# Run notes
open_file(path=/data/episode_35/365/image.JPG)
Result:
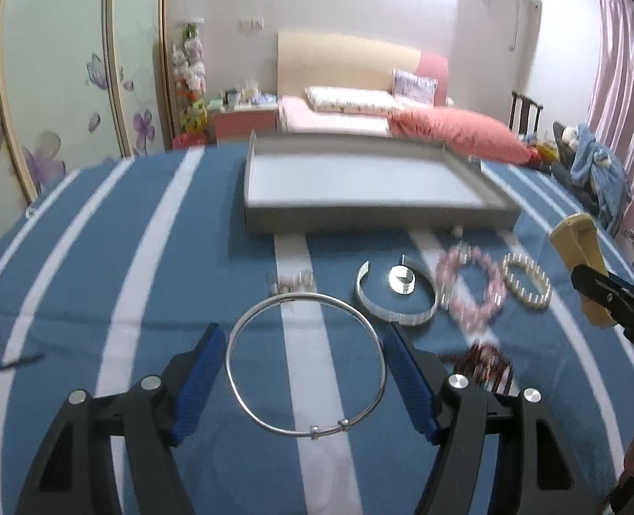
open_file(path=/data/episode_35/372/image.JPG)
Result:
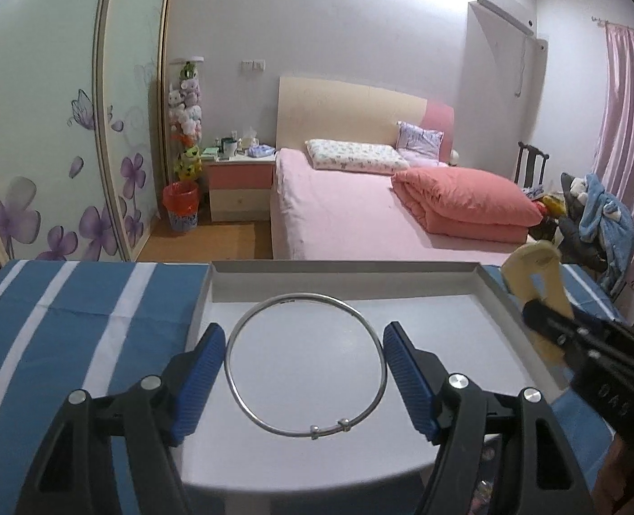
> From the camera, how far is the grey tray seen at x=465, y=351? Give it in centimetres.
About 23.7cm.
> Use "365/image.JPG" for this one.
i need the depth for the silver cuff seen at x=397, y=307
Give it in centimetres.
About 19.8cm.
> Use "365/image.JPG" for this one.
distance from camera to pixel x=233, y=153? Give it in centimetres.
About 38.6cm.
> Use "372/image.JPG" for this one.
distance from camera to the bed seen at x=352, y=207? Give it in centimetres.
About 124.9cm.
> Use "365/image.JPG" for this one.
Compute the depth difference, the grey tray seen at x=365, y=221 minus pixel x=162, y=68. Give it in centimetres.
About -121.5cm.
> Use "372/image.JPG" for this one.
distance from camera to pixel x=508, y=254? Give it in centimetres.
About 107.3cm.
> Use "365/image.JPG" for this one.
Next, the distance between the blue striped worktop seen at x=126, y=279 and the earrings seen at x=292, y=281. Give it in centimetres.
About 14.2cm.
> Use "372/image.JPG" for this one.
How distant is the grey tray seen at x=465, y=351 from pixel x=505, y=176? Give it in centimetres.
About 307.4cm.
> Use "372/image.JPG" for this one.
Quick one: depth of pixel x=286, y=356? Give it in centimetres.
About 21.9cm.
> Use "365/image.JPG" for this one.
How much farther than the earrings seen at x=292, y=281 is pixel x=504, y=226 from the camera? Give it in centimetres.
About 8.1cm.
